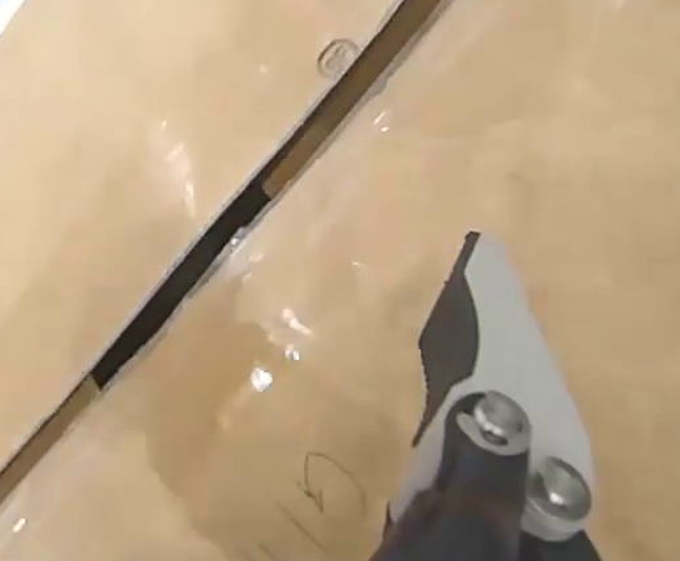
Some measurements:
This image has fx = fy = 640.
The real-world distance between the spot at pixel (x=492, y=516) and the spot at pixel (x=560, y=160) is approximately 8.9 cm.
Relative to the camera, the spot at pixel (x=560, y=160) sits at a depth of 15.0 cm.
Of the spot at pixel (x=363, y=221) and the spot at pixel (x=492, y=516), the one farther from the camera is the spot at pixel (x=363, y=221).
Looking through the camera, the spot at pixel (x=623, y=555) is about 14.3 cm away.
